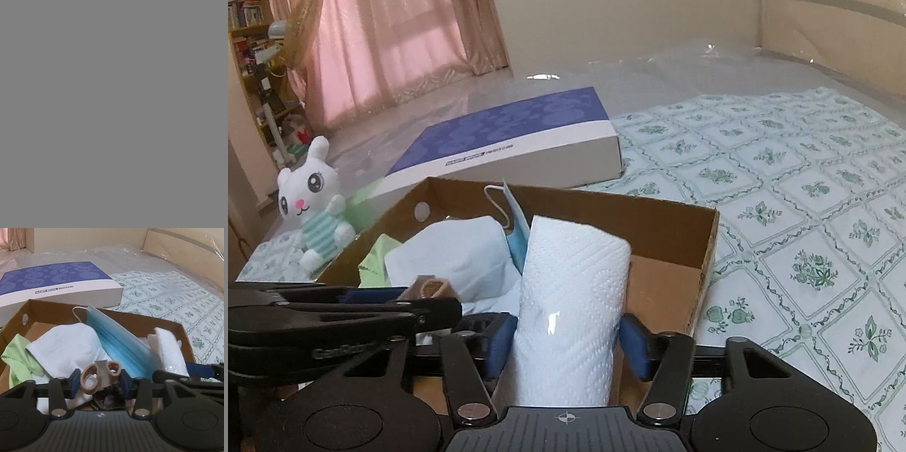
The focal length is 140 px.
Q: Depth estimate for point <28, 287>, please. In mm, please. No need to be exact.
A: 307mm
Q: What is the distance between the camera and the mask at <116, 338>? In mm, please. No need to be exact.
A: 248mm
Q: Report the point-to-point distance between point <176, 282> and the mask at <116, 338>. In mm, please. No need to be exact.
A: 672mm
